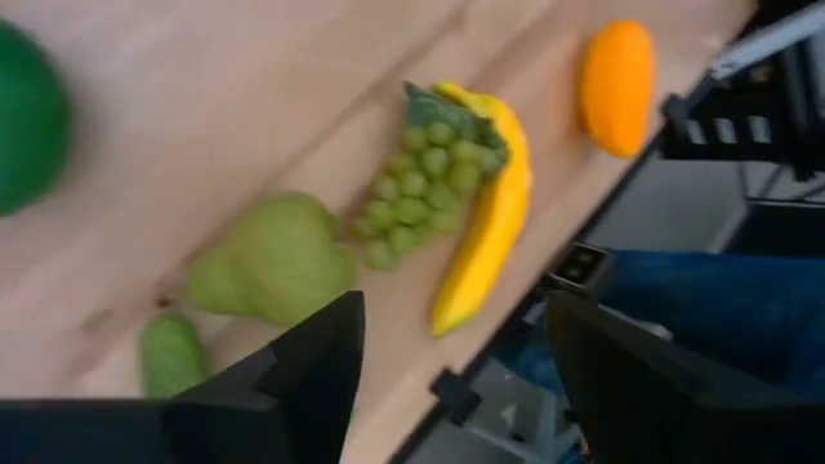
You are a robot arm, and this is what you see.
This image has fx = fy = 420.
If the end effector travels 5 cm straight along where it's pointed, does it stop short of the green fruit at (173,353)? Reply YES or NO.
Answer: YES
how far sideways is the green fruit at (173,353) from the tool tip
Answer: Probably 143 mm left.
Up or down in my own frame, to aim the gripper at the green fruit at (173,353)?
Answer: Shift down.
